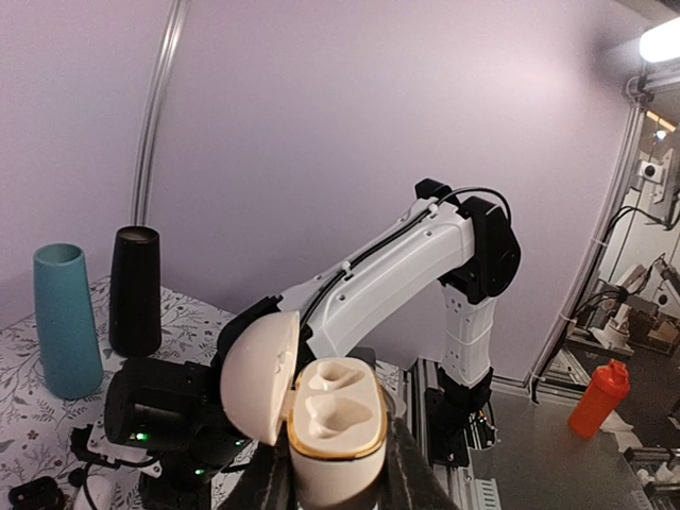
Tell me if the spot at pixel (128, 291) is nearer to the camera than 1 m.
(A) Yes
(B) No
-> A
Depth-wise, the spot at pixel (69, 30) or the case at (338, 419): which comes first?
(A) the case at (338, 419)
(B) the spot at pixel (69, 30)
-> A
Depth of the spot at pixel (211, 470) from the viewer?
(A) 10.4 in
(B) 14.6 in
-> A
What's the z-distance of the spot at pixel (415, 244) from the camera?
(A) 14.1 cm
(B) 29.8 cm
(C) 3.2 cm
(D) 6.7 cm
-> B
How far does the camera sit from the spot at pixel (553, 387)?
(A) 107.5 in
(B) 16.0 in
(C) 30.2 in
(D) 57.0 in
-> C
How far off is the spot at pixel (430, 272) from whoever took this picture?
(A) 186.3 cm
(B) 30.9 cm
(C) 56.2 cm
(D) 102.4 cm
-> B
